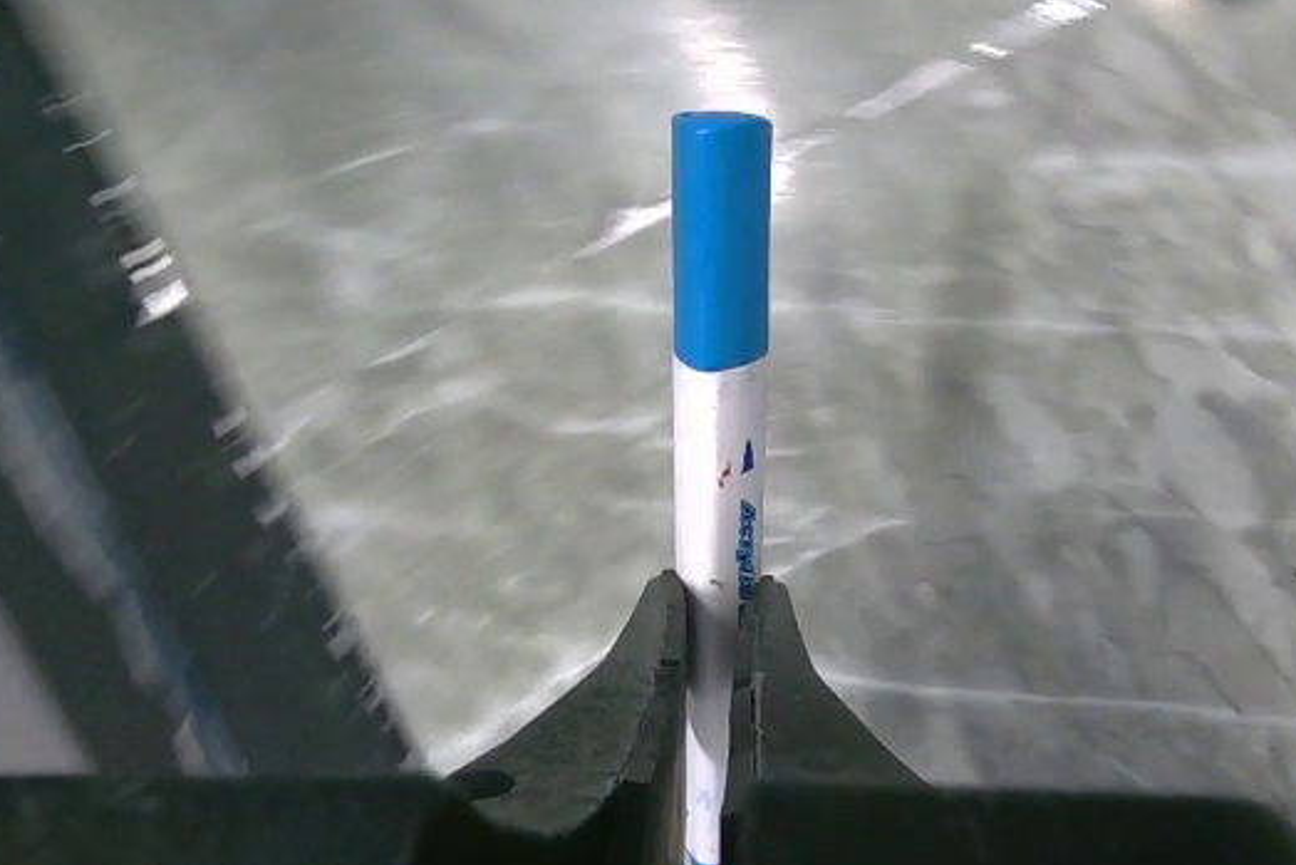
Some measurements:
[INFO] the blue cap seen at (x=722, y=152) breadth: 1.1 centimeters
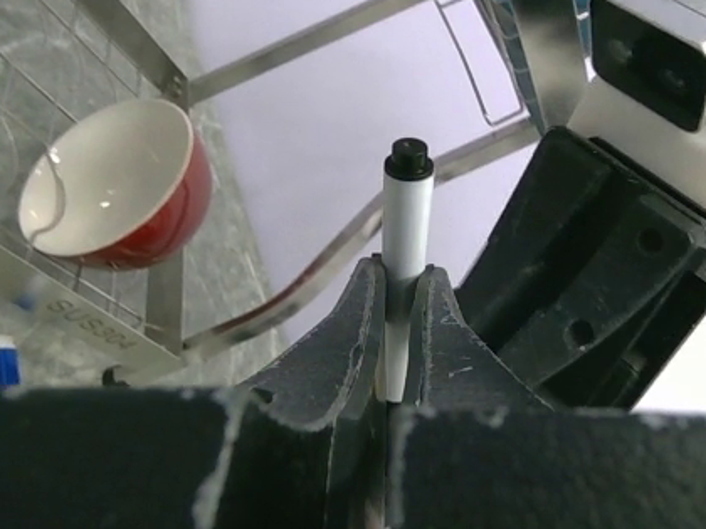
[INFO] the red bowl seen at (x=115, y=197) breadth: 11.6 centimeters
